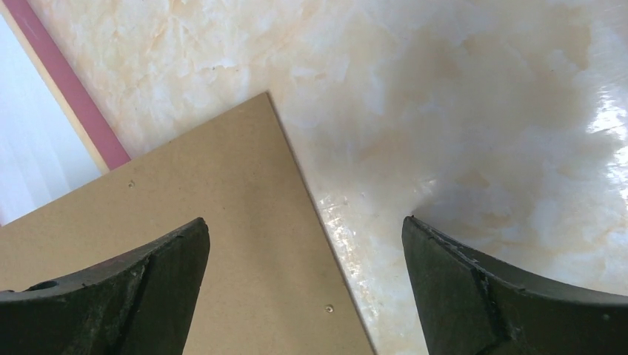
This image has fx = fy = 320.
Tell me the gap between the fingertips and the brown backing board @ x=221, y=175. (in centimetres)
6.4 centimetres.
